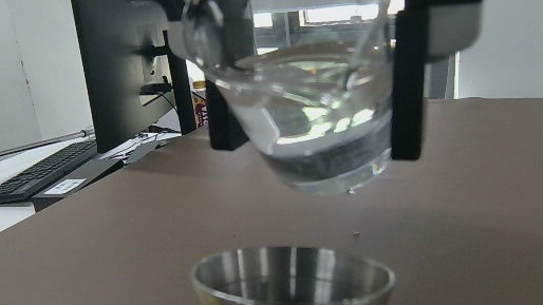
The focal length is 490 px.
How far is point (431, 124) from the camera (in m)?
0.99
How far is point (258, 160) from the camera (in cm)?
89.1
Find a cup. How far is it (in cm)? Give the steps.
Pixel: (289, 16)
Edge pixels: (186, 47), (392, 65)
Apparent span = sqrt((392 - 186)**2 + (65 - 47)**2) = 207 px
Real span ~ 5.6 cm
Distance = focal length * real span / apparent span = 490 * 5.6 / 207 = 13.3 cm
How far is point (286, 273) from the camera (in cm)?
13.4
